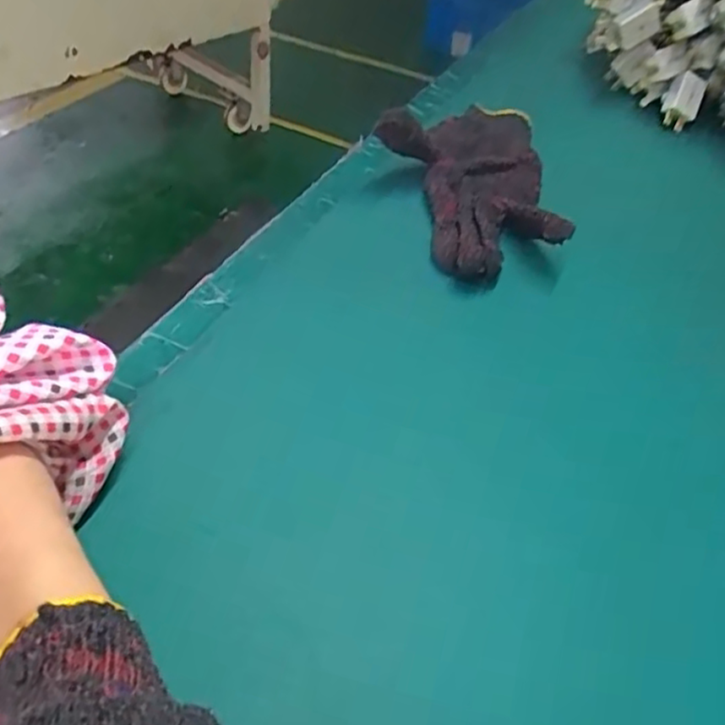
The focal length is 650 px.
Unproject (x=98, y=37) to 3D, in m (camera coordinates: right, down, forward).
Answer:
(-0.571, -0.703, 1.403)

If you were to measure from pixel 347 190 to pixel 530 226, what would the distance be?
140 mm

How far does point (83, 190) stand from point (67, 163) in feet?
0.302

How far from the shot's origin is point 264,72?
1.672 m

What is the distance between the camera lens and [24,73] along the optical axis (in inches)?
59.24

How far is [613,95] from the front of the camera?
2.378 ft

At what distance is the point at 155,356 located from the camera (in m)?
0.369

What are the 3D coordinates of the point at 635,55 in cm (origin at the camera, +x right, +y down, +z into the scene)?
(29.3, -33.1, 69.8)

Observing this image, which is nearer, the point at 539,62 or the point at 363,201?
the point at 363,201

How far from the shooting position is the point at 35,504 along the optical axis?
240mm

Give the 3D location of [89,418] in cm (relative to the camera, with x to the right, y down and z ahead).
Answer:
(-12.1, 2.5, 28.7)

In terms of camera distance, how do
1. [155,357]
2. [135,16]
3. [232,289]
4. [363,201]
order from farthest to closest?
[135,16] > [363,201] > [232,289] > [155,357]

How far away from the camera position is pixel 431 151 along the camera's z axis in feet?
1.629

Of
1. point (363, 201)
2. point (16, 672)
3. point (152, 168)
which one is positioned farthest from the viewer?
point (152, 168)

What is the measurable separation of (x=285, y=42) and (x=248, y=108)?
30.90 inches

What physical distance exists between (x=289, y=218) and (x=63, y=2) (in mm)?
1266

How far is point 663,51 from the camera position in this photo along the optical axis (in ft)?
2.150

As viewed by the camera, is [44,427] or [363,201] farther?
[363,201]

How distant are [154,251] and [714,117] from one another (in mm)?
1212

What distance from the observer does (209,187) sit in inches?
65.91

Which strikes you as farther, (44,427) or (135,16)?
(135,16)

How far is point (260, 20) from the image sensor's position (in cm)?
154.2

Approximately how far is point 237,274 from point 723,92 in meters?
0.535
